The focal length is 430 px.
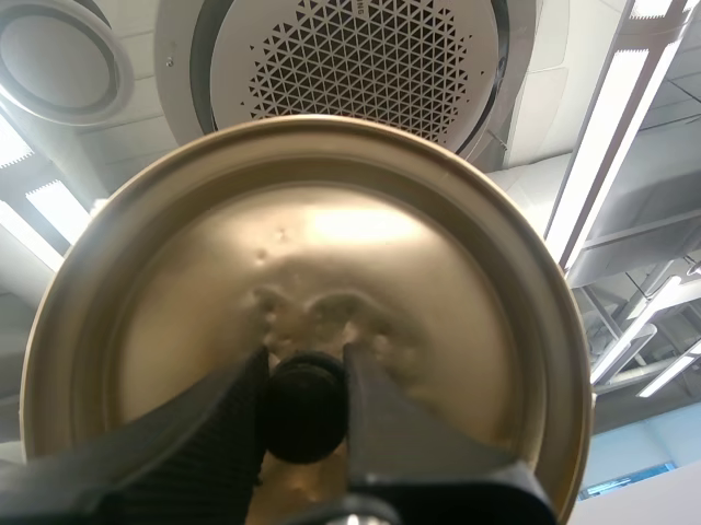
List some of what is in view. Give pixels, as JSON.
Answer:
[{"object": "lid", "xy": [328, 251]}]

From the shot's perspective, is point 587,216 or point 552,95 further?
point 587,216

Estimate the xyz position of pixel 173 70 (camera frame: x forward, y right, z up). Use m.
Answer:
(1.036, -0.454, 0.468)

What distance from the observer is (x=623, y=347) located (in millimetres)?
4432

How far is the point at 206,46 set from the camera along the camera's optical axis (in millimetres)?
1008

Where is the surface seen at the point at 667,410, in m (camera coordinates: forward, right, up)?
(5.678, 4.166, -2.023)

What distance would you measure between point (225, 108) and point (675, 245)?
10.593 feet

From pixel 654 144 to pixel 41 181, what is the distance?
10.275 ft

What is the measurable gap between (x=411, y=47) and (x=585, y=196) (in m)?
1.25

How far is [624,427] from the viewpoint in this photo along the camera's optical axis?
5.59m

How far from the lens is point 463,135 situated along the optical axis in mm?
1400

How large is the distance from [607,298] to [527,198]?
8.201 ft

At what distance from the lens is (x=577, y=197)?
1.97m

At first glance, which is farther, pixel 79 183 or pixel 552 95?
pixel 552 95

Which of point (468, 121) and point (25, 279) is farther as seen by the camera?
point (25, 279)

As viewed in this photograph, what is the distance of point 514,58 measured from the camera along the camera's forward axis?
128.1 centimetres

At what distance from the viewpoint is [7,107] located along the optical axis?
3.495 feet

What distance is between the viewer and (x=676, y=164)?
2489 mm
